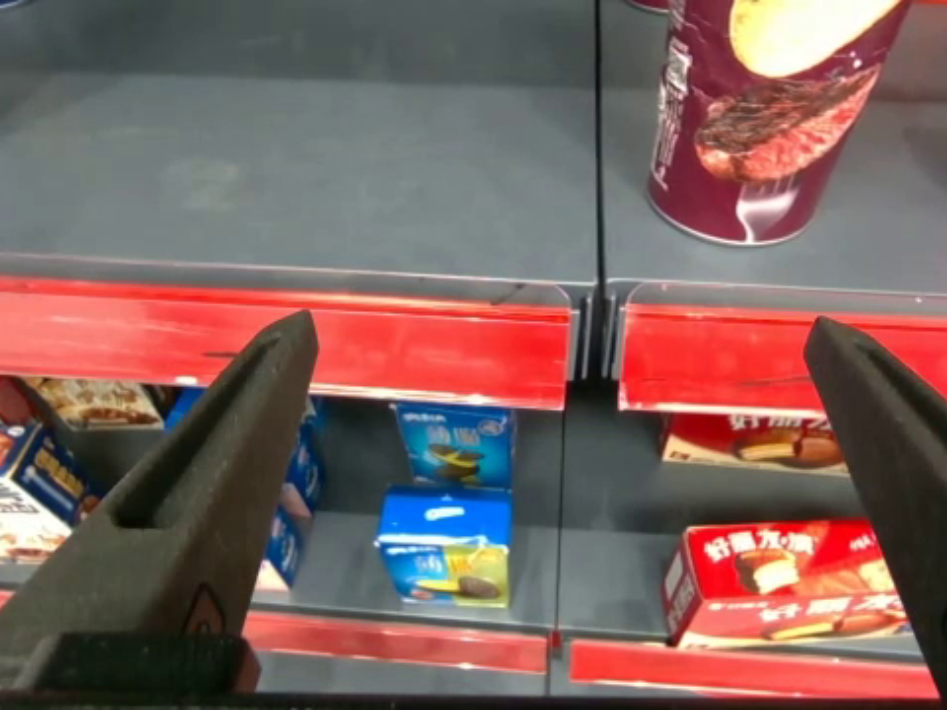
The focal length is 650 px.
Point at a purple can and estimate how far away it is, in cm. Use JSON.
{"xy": [774, 60], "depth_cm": 18.6}
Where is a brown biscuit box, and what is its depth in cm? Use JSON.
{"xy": [740, 440], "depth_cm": 61.2}
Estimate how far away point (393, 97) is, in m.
0.32
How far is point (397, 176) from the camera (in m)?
0.27
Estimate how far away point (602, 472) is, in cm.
63.6
